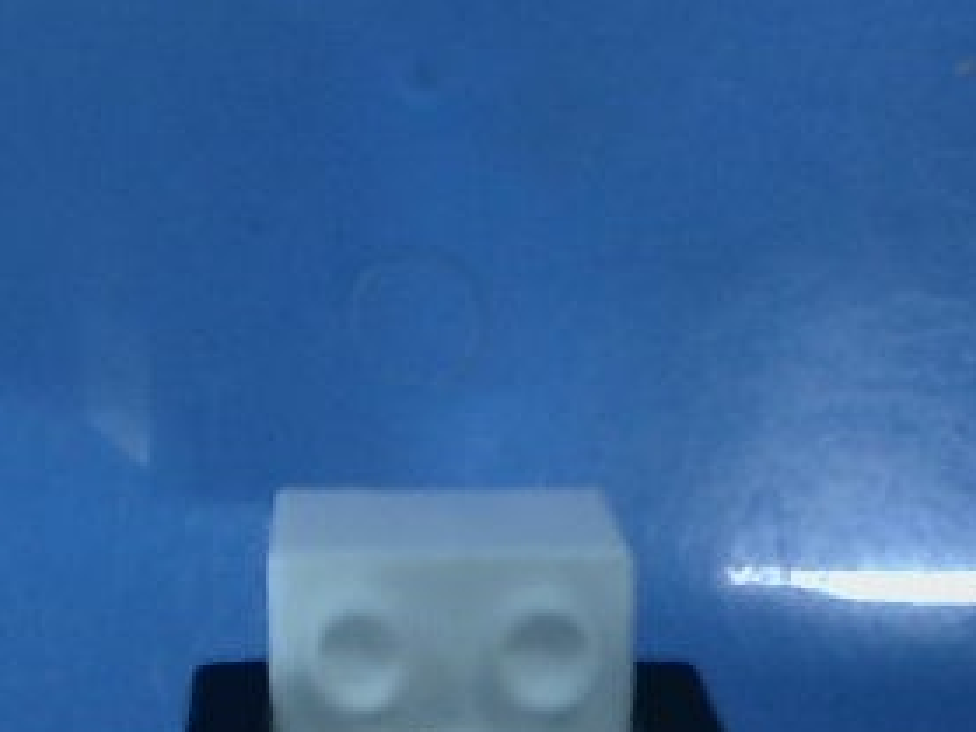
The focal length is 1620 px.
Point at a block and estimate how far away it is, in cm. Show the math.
Pixel: (453, 632)
Opposite edges: (274, 695), (631, 695)
Span in pixels = 631 - 274 = 357 px
Actual span: about 3.2 cm
Depth = focal length * actual span / span in pixels = 1620 * 3.2 / 357 = 14.5 cm
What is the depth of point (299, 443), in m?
0.20
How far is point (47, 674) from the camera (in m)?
0.20
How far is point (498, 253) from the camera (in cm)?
19.2
